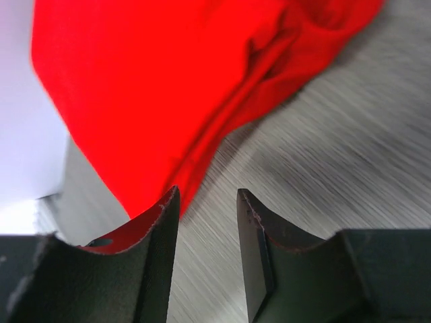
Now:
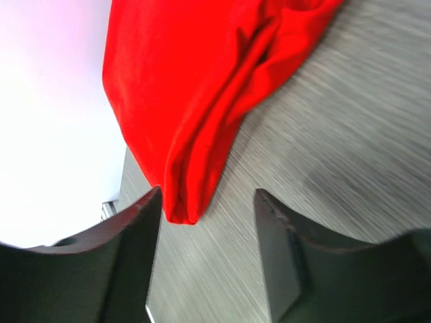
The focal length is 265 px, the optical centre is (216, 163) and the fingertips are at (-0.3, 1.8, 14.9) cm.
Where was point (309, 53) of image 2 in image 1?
[319, 71]
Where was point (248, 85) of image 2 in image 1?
[249, 99]
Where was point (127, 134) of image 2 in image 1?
[77, 134]
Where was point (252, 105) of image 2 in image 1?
[250, 120]
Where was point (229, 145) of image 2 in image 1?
[212, 154]
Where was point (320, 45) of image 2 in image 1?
[331, 63]
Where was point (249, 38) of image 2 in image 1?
[259, 50]
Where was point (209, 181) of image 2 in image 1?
[188, 192]
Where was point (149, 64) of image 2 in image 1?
[107, 59]
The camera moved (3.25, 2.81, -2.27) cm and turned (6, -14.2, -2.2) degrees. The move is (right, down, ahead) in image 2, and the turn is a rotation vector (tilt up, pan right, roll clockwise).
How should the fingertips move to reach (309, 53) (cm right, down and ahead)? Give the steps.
Match in image 1: (319, 71)
Lens distortion: small
Corrected for the turn = (319, 71) rotated by (-6, 14.2, 2.2) degrees = (403, 96)
Disparity in x = 403 - 309 = 94 px
Pixels from centre = 403 - 216 = 187 px
Depth = (focal length · move right - pixels from centre · move ahead) / disparity = (265 · 3.25 - 187 · (-2.27)) / 94 = (861.25 - (-424.49)) / 94 = 1285.74 / 94 = 13.7 cm
Right of the camera = (x - centre x) · depth / focal length = (309 - 216) · 13.7 / 265 = 4.8 cm
Down from the camera = (y - centre y) · depth / focal length = (53 - 163) · 13.7 / 265 = -5.7 cm
From the fingertips = (right, down, depth) - fingertips = (4.8, -5.7, 13.7) - (-0.3, 1.8, 14.9) = (5.1, -7.5, -1.2) cm
Between the fingers? no
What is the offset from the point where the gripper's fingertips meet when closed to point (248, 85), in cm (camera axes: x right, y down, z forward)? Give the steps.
Match in image 1: (249, 99)
Lens distortion: small
Corrected for the turn = (249, 99) rotated by (-6, 14.2, 2.2) degrees = (320, 127)
Disparity in x = 320 - 248 = 72 px
Pixels from centre = 320 - 216 = 104 px
Depth = (focal length · move right - pixels from centre · move ahead) / disparity = (265 · 3.25 - 104 · (-2.27)) / 72 = (861.25 - (-236.08)) / 72 = 1097.33 / 72 = 15.2 cm
Right of the camera = (x - centre x) · depth / focal length = (248 - 216) · 15.2 / 265 = 1.8 cm
Down from the camera = (y - centre y) · depth / focal length = (85 - 163) · 15.2 / 265 = -4.5 cm
From the fingertips = (right, down, depth) - fingertips = (1.8, -4.5, 15.2) - (-0.3, 1.8, 14.9) = (2.1, -6.3, 0.3) cm
Between the fingers? no
